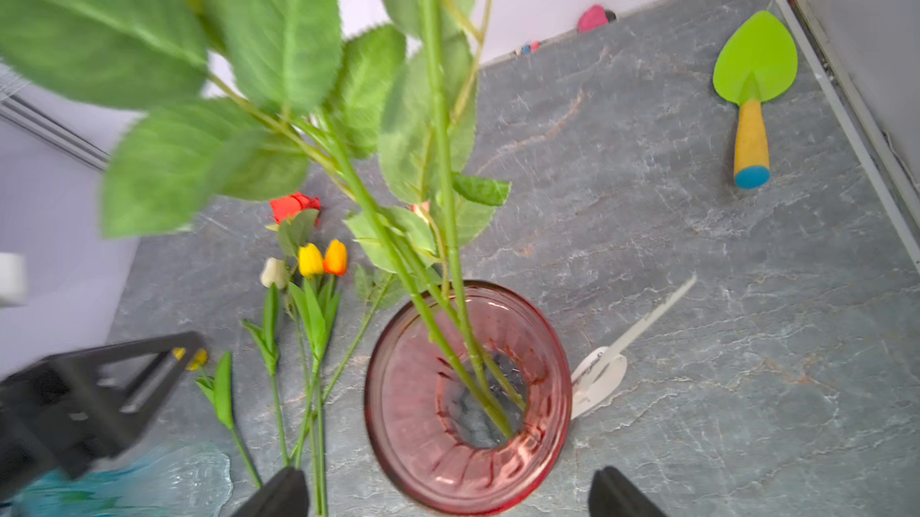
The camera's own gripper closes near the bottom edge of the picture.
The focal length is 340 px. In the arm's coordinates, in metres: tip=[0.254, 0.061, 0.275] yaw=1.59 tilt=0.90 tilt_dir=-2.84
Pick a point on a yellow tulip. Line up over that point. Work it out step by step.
Yellow tulip: at (308, 258)
Spot straight below the gripper: (494, 474)
Gap right in the picture ≈ -0.282 m
Gap up in the picture ≈ 0.230 m
Picture right, in the arm's axes = (cos(yaw), sin(yaw)) = (cos(1.59), sin(1.59)) = (-0.019, 1.000)
Picture up, in the arm's axes = (-sin(yaw), cos(yaw)) = (-1.000, -0.019)
Move = gap right * picture right + gap up * picture up = -0.282 * (-0.019, 1.000) + 0.230 * (-1.000, -0.019) = (-0.225, -0.286) m
New position = tip + move = (0.254, 0.061) + (-0.225, -0.286) = (0.029, -0.225) m
Length of the move = sqrt((-0.225)^2 + (-0.286)^2) = 0.364 m
Lined up before moving (within 0.02 m)? 0.364 >= 0.02, so no
